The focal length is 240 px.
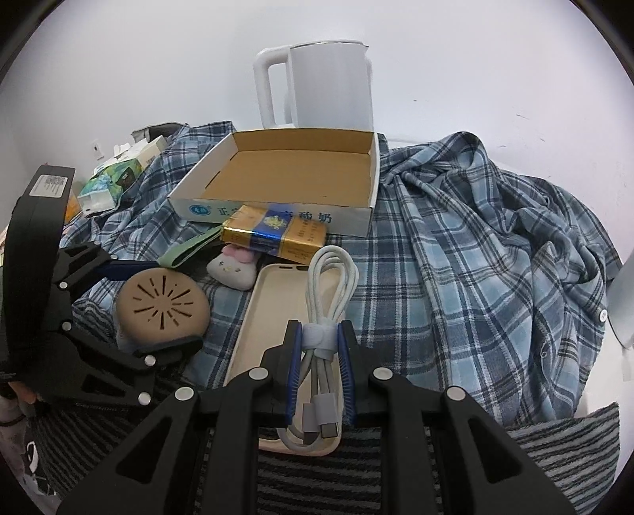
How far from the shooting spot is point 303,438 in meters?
0.10

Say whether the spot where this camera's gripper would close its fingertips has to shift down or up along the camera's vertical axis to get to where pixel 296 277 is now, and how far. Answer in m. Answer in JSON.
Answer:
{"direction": "up", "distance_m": 0.026}

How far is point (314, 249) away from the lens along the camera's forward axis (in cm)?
19.3

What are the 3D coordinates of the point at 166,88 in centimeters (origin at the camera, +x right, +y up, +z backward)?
(-39.4, 46.3, -42.1)

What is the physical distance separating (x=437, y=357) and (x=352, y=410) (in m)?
0.10

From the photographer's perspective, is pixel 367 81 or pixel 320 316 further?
pixel 367 81

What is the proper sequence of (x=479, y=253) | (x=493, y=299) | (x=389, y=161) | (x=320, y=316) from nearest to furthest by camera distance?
(x=320, y=316), (x=493, y=299), (x=479, y=253), (x=389, y=161)

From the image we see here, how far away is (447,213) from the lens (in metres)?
0.25

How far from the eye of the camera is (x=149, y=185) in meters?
0.34

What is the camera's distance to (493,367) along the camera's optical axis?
125 mm

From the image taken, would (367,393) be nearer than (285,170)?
Yes

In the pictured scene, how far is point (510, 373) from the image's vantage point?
0.11m

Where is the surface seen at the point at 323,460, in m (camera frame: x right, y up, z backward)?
(0.004, -0.106, -0.101)

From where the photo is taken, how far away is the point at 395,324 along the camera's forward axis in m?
0.17

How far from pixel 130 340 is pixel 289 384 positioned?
14.4cm

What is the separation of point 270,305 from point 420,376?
0.12 metres

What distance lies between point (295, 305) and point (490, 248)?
197 mm

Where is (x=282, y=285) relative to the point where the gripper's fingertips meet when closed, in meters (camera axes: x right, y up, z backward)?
(-0.029, 0.019, -0.067)

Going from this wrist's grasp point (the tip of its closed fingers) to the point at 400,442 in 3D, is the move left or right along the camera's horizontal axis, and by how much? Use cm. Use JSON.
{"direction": "right", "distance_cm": 2.0}

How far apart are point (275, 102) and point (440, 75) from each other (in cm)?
35.6

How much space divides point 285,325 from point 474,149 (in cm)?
29.0

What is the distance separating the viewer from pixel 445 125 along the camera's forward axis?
0.39 m

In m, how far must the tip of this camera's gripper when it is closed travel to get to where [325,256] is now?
0.04

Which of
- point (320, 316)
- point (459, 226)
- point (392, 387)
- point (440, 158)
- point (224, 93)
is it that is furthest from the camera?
point (224, 93)

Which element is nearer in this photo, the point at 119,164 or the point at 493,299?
the point at 493,299

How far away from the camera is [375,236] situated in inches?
9.40

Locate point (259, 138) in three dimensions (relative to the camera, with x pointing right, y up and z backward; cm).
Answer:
(-9.3, 20.8, -35.4)
